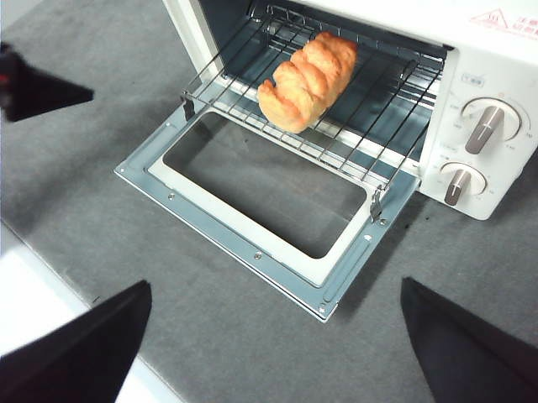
jaw alignment to the bread @ <311, 80>: right 3.2 cm, then up 5.0 cm
jaw alignment to the red warning sticker @ <496, 20>: right 12.9 cm, then up 9.0 cm
sideways alignment to the oven @ <298, 227>: right 2.4 cm
